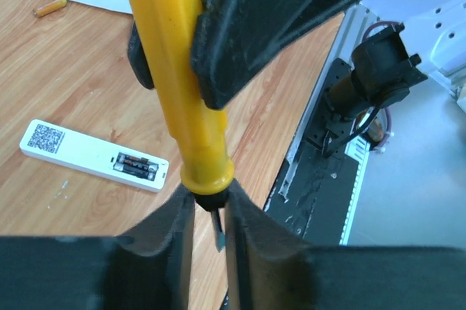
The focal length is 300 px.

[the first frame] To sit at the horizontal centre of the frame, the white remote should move right.
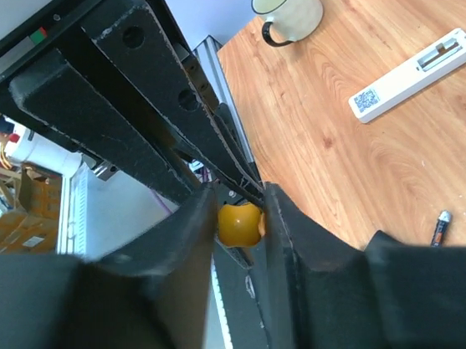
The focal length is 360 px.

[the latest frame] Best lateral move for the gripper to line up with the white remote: right.
